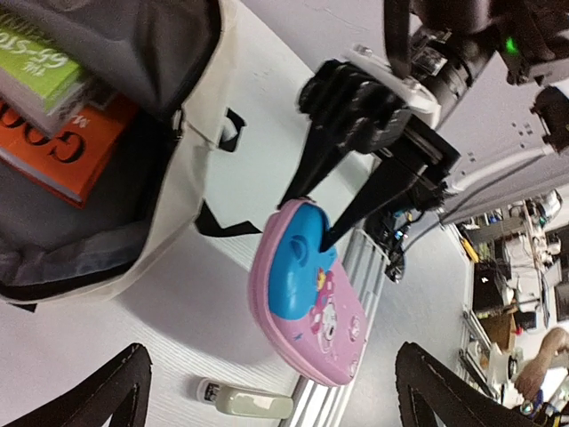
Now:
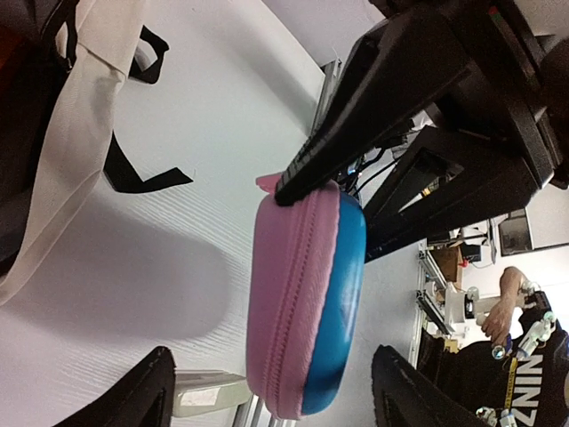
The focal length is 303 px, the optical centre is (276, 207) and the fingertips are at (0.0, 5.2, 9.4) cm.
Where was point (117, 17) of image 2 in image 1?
[209, 100]
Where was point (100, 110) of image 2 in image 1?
[196, 170]
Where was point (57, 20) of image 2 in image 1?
[175, 106]
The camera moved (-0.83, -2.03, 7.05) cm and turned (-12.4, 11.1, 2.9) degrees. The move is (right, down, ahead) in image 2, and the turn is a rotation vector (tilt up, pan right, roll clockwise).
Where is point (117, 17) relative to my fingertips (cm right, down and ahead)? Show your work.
Same point in image 1: (209, 100)
Lens distortion: too large to triangulate
Depth by eye ≈ 18.7 cm
Right of the camera ≈ -12.8 cm
Down from the camera ≈ -15.3 cm
From the fingertips = (right, down, depth) − fingertips = (-12.8, -15.3, 18.7) − (0.0, 5.2, 9.4) = (-12.8, -20.5, 9.3) cm
Between the fingers? no
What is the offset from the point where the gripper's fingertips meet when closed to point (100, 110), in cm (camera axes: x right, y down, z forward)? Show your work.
Same point in image 1: (196, 170)
Lens distortion: too large to triangulate
Depth by eye ≈ 17.8 cm
Right of the camera ≈ -12.2 cm
Down from the camera ≈ -6.7 cm
From the fingertips = (right, down, depth) − fingertips = (-12.2, -6.7, 17.8) − (0.0, 5.2, 9.4) = (-12.2, -11.9, 8.4) cm
Between the fingers? no
